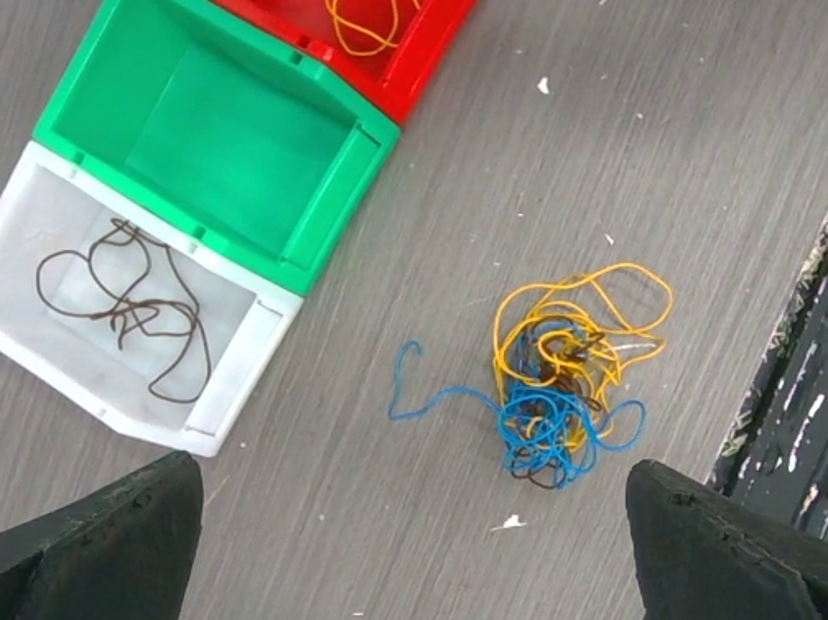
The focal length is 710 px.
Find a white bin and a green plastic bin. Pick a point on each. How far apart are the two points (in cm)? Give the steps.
White bin: pixel (56, 211), depth ≈ 45.1 cm
Green plastic bin: pixel (221, 129), depth ≈ 48.1 cm
Difference in the image plane ≈ 11.5 cm
Depth difference = 48.1 − 45.1 = 3.0 cm
Distance = √(difference in the image plane² + depth difference²) = √(11.5² + 3.0²) = 11.9 cm
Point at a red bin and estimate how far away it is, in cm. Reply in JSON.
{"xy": [425, 38], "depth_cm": 42.6}
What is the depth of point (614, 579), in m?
0.453
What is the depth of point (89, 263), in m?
0.480
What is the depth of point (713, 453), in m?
0.442
